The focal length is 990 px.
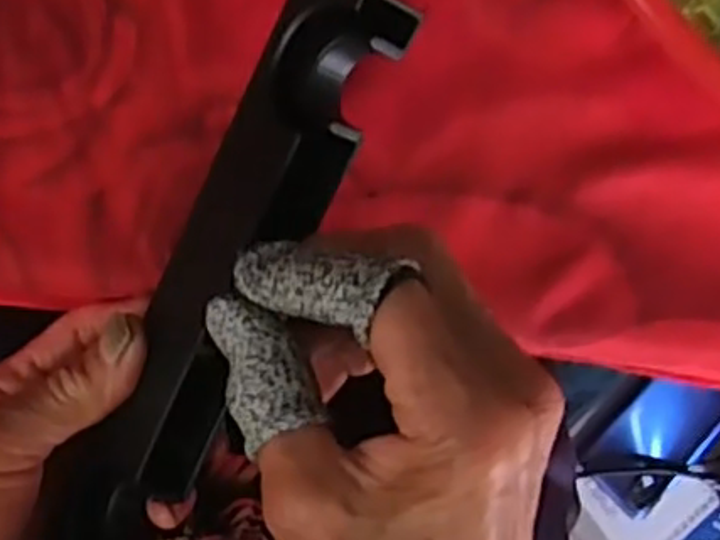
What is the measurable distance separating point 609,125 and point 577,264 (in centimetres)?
4.7

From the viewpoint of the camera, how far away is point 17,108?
29.5 centimetres

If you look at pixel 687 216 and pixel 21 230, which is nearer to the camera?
pixel 21 230

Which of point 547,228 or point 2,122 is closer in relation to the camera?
point 2,122

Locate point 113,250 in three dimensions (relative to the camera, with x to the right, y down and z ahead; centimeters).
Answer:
(-7.6, -0.6, 30.0)

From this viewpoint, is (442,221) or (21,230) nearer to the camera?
(21,230)

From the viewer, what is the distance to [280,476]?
0.242 m

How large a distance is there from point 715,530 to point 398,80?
23.65 inches

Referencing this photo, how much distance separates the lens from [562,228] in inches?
13.42

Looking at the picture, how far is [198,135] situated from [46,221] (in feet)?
0.179

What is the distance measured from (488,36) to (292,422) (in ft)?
0.521

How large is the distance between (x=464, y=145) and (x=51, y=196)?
0.439 feet

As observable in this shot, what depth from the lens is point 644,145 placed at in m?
0.349

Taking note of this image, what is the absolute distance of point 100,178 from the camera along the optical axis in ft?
0.986

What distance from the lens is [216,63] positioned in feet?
1.029

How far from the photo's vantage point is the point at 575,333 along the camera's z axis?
0.339 meters

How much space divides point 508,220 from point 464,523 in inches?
5.24

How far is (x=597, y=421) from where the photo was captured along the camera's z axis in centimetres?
75.1

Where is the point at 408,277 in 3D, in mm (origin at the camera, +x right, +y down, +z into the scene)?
(11, 2, 242)

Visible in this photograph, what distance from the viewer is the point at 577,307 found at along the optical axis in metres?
0.339

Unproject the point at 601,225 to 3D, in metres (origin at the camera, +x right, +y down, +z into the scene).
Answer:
(0.078, -0.014, 0.344)
